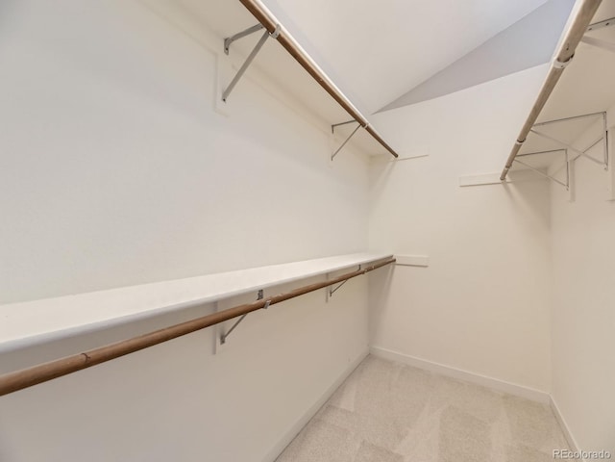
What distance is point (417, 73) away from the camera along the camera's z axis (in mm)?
2357

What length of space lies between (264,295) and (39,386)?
0.79m

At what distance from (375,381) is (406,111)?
8.37ft

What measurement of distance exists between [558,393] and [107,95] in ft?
9.92

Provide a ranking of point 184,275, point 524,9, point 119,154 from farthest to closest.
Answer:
point 524,9
point 184,275
point 119,154

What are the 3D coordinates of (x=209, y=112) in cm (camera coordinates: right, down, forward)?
(-43, -52, 111)

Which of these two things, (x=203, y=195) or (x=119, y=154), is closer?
(x=119, y=154)

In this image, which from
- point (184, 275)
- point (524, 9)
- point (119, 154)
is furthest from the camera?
point (524, 9)

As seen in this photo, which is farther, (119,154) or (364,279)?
(364,279)

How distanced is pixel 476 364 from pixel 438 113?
2.29 meters

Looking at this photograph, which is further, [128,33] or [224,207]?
[224,207]

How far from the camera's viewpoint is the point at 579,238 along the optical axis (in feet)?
4.92

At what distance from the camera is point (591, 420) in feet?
4.33

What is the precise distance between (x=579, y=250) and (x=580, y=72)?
110 centimetres

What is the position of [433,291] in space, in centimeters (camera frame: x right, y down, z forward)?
(119, 57, 239)

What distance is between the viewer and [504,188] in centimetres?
211

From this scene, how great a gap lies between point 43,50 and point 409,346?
9.73 feet

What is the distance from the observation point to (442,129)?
238cm

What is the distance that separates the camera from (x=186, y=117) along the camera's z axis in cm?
102

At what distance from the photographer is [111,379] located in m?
0.78

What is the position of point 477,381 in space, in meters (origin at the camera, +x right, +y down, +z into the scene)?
(1.46, 1.29, 2.18)

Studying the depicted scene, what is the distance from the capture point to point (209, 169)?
43.4 inches

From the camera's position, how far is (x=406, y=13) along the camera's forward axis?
172 cm
